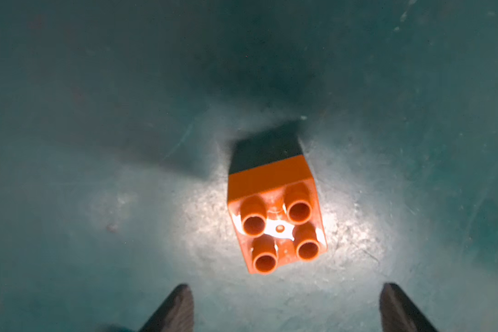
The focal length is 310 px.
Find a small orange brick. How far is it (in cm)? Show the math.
Pixel: (277, 217)
Endpoints: (234, 228), (319, 204)
Size in the image = sqrt((319 - 234)**2 + (228 - 204)**2) = 88 px
Real size ~ 3.1 cm
Depth = focal length * real size / size in the image = 310 * 3.1 / 88 = 10.9 cm
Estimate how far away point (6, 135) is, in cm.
10.4
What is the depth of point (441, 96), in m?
0.120
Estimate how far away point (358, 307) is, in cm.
15.1
